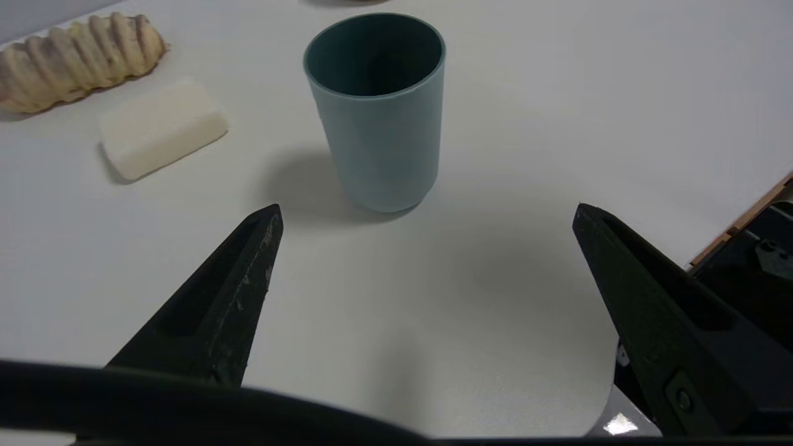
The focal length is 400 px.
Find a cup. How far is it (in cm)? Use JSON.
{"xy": [373, 59], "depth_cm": 23.1}
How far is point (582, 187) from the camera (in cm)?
27.1
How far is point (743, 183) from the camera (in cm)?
26.4
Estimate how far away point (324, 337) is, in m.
0.229
